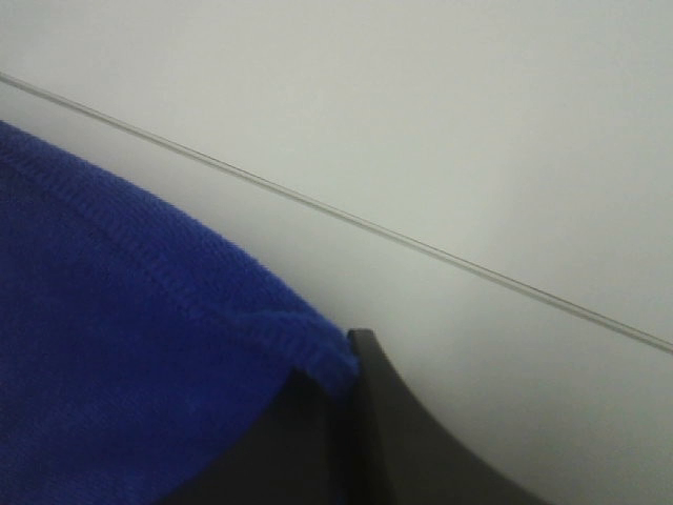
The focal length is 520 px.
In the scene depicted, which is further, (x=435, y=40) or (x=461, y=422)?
(x=435, y=40)

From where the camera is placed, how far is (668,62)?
216mm

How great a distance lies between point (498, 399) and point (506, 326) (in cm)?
2.4

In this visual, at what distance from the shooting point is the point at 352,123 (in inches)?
8.38

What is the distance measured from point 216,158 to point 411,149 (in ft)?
0.26

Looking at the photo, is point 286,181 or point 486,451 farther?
point 286,181

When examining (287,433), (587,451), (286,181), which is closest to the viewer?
(287,433)

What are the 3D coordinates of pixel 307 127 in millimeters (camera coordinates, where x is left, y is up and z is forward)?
(12, 43, 214)

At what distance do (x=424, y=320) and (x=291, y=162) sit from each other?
0.08 metres

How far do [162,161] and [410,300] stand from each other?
114 mm

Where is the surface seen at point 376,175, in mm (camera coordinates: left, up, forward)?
(-16, 23, 203)

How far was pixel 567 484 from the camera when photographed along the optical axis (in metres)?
0.16

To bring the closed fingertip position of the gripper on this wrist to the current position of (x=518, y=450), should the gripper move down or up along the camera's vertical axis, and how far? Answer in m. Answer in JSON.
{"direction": "down", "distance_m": 0.035}

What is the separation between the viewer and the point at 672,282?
17.2cm

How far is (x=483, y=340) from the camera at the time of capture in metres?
0.18

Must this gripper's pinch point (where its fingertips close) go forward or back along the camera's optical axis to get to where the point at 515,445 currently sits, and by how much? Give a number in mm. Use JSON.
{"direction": "forward", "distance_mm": 42}

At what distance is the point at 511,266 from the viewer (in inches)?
7.26

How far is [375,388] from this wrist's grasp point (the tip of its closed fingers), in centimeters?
3.1

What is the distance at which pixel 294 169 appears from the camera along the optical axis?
208 millimetres

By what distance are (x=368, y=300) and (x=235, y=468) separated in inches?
4.83

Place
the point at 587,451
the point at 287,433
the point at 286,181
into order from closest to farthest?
the point at 287,433, the point at 587,451, the point at 286,181

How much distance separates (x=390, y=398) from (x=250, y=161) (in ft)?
0.47

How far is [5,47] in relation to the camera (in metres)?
0.24

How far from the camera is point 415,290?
188 mm

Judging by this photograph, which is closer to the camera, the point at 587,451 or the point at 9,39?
the point at 587,451

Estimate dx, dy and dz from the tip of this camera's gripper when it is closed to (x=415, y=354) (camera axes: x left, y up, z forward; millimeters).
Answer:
(-27, -9, 58)

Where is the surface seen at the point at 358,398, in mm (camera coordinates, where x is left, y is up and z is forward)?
(-4, -28, 92)
